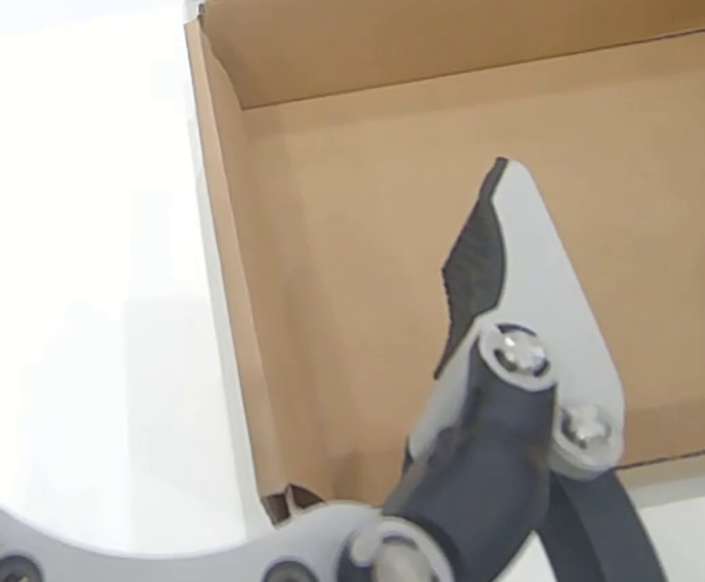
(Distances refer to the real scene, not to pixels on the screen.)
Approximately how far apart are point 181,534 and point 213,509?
1.5cm

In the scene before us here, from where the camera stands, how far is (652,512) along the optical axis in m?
0.273

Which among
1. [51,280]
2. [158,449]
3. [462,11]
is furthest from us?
[462,11]

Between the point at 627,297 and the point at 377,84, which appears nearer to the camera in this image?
the point at 627,297

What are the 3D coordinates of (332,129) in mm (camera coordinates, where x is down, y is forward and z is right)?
(-82, 345, -8)

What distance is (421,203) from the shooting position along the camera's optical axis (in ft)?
1.066

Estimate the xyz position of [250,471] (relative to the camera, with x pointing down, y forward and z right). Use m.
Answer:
(0.070, 0.275, -0.040)

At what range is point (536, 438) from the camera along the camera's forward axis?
90 mm

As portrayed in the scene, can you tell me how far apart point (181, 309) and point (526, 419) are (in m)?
0.233

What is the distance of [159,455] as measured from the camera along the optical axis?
0.898 feet

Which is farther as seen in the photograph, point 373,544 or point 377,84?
point 377,84

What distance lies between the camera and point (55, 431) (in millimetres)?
272

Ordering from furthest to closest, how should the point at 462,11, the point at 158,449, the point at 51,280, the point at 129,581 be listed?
the point at 462,11, the point at 51,280, the point at 158,449, the point at 129,581

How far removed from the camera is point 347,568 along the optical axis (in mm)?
70

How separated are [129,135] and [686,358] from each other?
0.268m

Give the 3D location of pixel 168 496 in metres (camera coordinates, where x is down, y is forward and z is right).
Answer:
(0.080, 0.267, -0.070)

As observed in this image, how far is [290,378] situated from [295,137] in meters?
0.141

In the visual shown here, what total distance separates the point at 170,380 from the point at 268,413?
0.096 metres

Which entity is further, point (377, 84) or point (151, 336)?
point (377, 84)

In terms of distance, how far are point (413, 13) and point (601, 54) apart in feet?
0.355

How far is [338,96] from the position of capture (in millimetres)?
355

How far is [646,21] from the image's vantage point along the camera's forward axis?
37.3 cm

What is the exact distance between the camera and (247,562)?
6.9 centimetres
